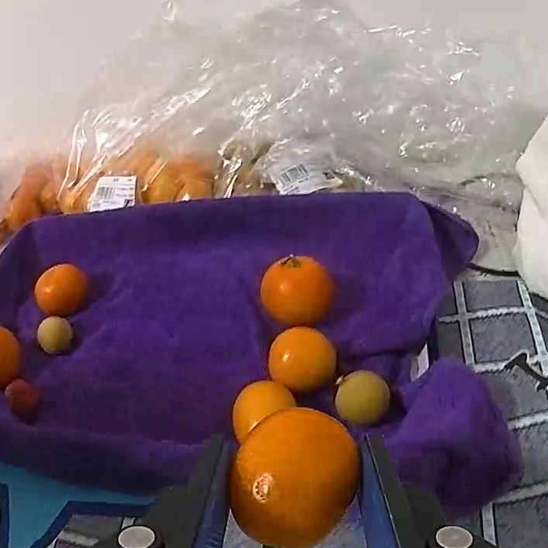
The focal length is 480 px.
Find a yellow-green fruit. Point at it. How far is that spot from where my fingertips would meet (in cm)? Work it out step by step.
Where the fingertips would meet: at (299, 458), depth: about 12.9 cm
Yellow-green fruit: at (364, 396), depth: about 21.7 cm
Ahead = object depth - fingertip depth = 21.7 - 12.9 = 8.8 cm
Right of the fingertips: about 3.1 cm
Down from the fingertips: about -0.5 cm
Straight-line distance = sqrt(ahead^2 + right^2 + down^2) = sqrt(8.8^2 + 3.1^2 + (-0.5)^2) = 9.3 cm
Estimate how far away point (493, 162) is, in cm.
36.7
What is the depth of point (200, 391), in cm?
25.9
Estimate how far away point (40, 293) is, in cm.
30.8
